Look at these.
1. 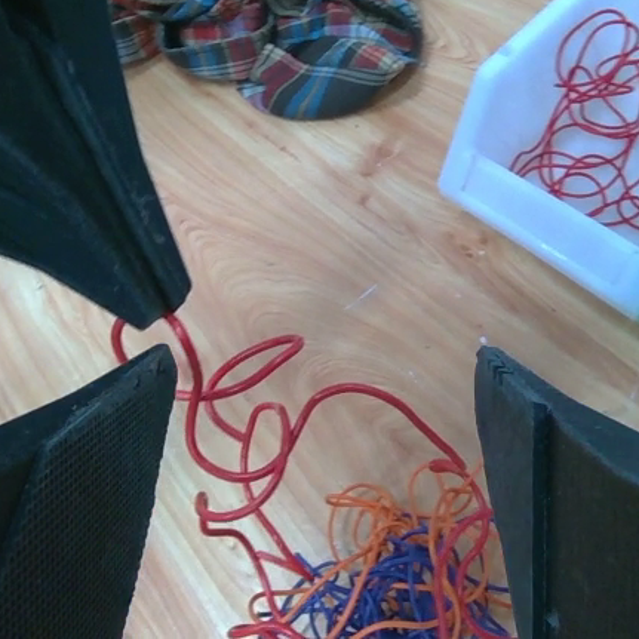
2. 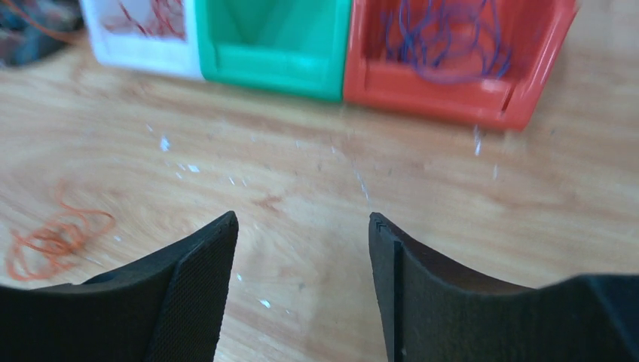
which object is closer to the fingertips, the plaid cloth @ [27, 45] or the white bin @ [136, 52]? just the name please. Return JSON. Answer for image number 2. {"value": "white bin"}
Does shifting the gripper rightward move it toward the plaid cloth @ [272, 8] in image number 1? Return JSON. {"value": false}
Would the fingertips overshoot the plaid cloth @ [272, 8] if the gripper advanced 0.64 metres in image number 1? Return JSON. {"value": true}
